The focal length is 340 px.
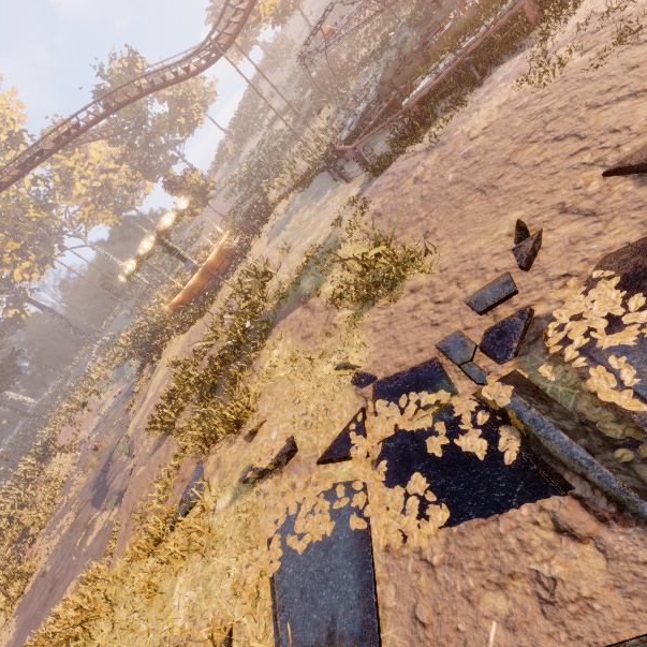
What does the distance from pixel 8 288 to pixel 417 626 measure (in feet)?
220

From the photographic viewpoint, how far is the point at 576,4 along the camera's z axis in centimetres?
705

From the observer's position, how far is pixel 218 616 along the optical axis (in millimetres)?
4431

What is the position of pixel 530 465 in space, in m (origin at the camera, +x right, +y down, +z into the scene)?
(1.78, 1.22, 2.97)

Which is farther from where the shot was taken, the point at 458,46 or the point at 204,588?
the point at 458,46

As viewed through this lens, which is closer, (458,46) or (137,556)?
(137,556)

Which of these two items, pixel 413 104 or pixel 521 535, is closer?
pixel 521 535

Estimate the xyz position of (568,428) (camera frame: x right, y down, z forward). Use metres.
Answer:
(2.00, 0.86, 2.83)

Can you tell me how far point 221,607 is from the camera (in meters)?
4.50

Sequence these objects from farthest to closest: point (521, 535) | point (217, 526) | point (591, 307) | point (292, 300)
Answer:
1. point (292, 300)
2. point (217, 526)
3. point (591, 307)
4. point (521, 535)

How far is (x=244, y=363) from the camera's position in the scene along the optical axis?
9.35 metres

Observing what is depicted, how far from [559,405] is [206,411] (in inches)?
311

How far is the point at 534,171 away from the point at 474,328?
3.05m

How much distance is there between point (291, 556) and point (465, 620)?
2.30m

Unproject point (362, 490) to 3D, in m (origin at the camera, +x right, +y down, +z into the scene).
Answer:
(0.46, 2.02, 4.14)

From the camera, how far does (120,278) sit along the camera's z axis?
24047 millimetres

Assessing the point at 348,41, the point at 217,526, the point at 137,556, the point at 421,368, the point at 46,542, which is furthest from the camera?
the point at 348,41

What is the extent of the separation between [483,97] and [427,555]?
367 inches

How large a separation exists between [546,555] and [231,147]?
70672mm

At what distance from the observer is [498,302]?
4279mm

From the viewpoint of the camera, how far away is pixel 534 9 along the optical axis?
8.22m

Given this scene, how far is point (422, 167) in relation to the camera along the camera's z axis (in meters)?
8.16

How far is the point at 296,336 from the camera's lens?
7790 millimetres
